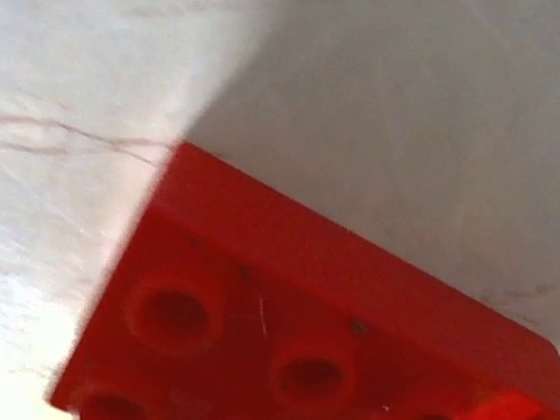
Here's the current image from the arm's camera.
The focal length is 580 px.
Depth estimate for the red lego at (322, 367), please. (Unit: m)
Approximately 0.07 metres

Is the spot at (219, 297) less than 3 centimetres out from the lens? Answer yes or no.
No

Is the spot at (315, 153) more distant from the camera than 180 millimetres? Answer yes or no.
No

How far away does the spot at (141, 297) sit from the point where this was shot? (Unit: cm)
Approximately 6 centimetres

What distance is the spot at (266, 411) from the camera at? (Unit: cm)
Approximately 7 centimetres

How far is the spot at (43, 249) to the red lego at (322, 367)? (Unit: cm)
Approximately 4 centimetres

